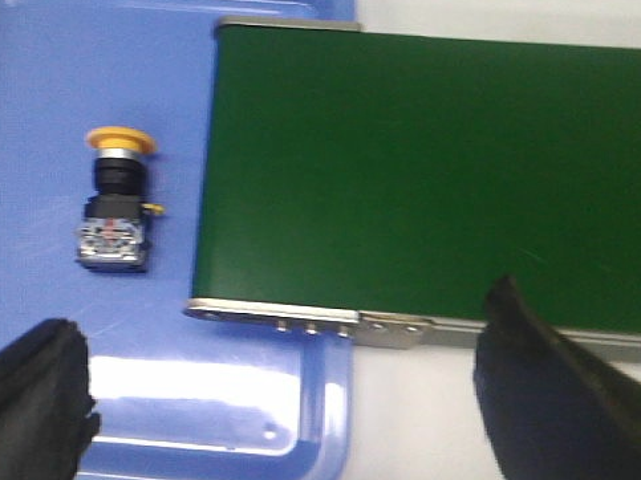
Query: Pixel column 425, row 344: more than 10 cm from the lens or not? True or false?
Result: True
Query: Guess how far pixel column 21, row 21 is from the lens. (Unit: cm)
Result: It's roughly 40.7 cm from the lens.
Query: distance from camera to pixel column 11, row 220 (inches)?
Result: Roughly 14.5 in.
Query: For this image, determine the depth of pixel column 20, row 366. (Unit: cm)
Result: It's 9.1 cm away.
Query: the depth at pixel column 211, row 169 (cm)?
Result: Depth: 31.3 cm.
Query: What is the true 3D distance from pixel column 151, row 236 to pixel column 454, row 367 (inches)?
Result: That's roughly 7.2 in.
